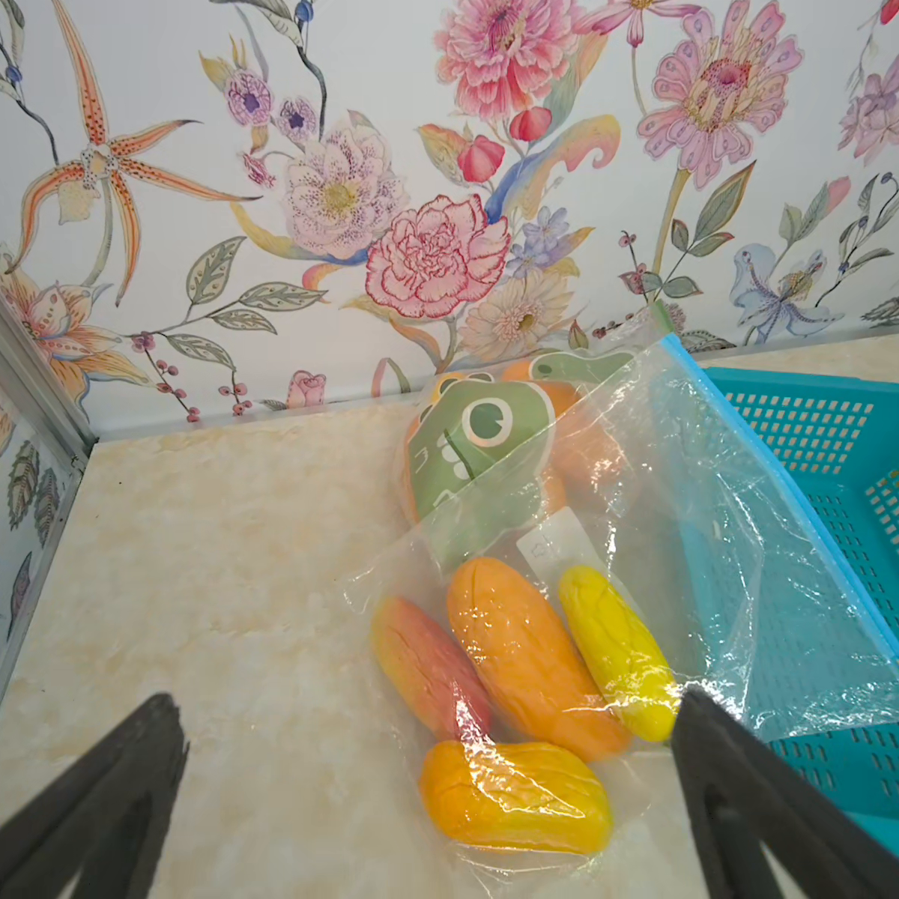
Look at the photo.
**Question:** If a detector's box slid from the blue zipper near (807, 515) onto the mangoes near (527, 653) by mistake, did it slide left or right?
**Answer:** left

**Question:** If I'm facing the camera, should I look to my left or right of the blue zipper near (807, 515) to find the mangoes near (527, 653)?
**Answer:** right

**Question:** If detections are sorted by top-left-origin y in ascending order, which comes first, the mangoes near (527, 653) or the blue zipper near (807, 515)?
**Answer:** the blue zipper

